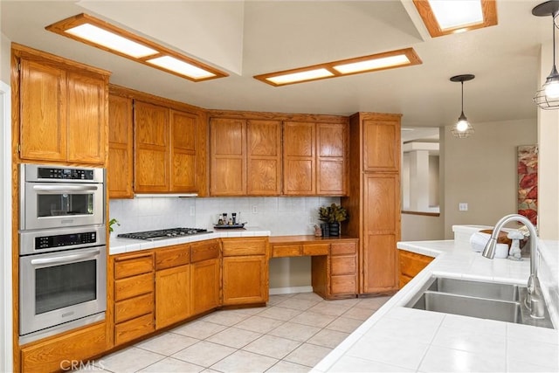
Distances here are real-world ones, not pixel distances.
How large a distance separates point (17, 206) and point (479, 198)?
5.80 meters

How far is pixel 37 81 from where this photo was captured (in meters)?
2.76

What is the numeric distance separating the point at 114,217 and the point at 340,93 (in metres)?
2.65

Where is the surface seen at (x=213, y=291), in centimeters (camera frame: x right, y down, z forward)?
(-74, 118, 445)

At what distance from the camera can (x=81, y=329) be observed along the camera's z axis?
3021 millimetres

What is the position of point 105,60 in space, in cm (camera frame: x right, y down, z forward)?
(-131, -94, 297)

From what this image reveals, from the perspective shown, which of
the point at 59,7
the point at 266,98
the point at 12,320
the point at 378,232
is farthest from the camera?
the point at 378,232

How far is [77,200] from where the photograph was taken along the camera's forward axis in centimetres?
301

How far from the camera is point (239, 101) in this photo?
14.5 ft

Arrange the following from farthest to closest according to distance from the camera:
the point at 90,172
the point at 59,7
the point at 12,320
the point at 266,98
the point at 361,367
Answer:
the point at 266,98, the point at 90,172, the point at 12,320, the point at 59,7, the point at 361,367

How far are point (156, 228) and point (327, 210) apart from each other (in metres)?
2.24

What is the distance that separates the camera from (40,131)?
2760 mm

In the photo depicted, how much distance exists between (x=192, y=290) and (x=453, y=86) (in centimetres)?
330

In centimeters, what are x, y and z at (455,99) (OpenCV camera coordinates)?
(192, -95, 432)

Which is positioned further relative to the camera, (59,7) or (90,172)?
(90,172)

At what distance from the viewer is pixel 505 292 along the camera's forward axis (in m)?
2.10

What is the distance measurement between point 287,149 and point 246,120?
2.12 ft

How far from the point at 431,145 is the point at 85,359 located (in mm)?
8178

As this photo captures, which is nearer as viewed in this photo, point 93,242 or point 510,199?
point 93,242

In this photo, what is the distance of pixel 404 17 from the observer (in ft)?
8.26

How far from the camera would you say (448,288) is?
2.23m

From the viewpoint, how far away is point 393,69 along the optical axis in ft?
10.6

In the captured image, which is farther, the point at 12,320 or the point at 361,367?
the point at 12,320
